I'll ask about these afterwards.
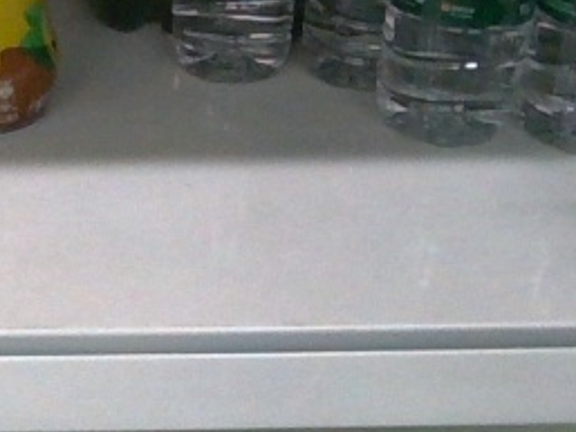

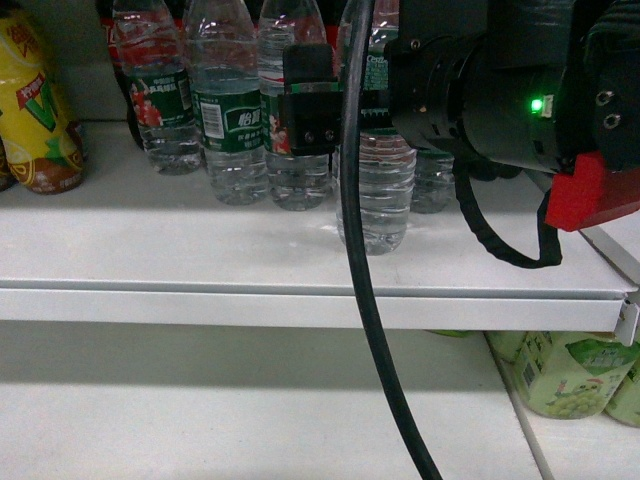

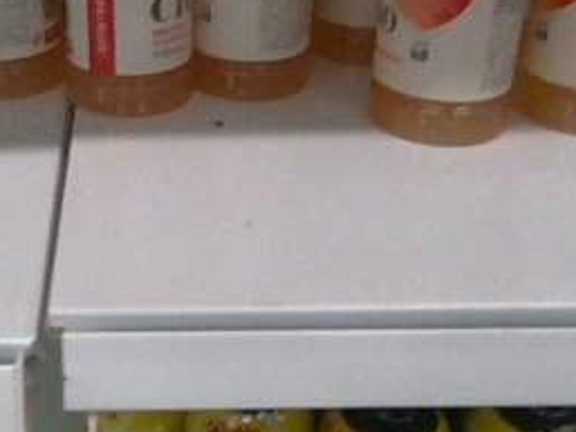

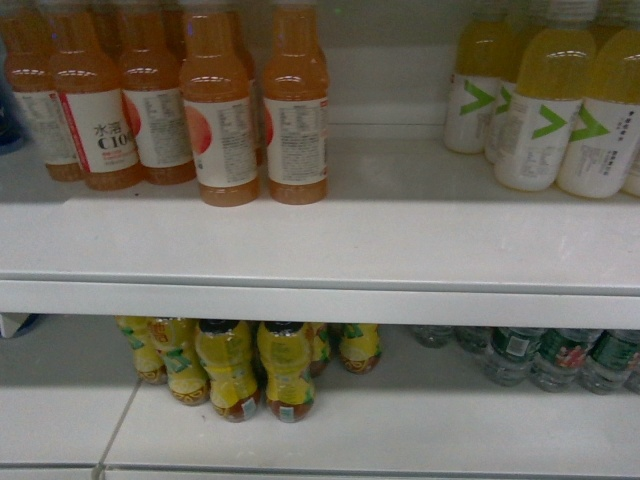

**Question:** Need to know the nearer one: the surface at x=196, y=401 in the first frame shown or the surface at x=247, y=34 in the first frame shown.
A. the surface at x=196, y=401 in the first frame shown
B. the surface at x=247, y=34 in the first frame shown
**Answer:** A.

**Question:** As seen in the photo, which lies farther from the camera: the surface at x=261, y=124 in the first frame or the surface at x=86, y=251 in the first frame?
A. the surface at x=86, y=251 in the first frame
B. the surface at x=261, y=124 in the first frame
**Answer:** B.

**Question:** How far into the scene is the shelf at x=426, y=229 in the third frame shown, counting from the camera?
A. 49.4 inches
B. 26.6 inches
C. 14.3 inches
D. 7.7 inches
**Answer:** C.

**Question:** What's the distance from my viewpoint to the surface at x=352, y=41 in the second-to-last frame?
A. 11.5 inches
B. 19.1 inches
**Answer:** B.

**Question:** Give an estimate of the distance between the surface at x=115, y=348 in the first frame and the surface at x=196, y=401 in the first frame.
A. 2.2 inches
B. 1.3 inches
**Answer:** B.

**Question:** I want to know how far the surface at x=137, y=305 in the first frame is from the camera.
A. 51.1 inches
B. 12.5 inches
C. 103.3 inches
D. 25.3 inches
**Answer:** B.

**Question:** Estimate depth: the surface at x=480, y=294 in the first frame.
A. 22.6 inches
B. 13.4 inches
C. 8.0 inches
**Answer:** B.

